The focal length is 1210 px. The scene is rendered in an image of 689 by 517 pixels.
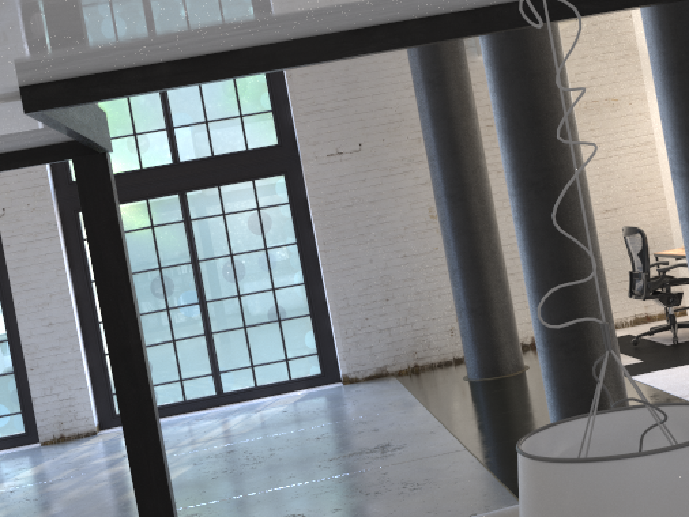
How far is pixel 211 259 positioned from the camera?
40.5 ft

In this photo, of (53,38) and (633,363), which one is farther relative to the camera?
(633,363)

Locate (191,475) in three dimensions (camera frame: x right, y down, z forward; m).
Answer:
(-1.13, 1.61, 9.04)

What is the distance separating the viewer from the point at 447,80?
1073 cm

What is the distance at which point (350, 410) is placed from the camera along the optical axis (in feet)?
34.7

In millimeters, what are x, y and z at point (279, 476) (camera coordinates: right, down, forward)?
(-445, 1504, 8402)

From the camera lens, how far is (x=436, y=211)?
40.0 feet

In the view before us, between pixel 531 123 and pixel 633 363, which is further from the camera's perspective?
pixel 633 363

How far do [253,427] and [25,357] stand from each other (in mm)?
2712

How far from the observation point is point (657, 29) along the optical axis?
4767mm

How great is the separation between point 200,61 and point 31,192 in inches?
337

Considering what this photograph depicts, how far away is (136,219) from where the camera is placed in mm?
12268

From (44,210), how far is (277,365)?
110 inches

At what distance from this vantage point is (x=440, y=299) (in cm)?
1222

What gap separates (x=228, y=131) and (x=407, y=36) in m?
8.70

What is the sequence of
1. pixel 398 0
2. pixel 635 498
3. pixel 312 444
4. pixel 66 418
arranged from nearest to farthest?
pixel 635 498, pixel 398 0, pixel 312 444, pixel 66 418

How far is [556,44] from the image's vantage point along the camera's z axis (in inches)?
305

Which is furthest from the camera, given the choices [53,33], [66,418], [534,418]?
[66,418]

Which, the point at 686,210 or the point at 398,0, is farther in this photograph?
the point at 686,210

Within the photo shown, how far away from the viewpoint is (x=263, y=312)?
12.4m

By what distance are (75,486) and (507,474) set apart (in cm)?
381

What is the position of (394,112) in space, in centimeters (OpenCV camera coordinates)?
(50, -148, 1213)

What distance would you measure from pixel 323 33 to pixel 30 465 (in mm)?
8060
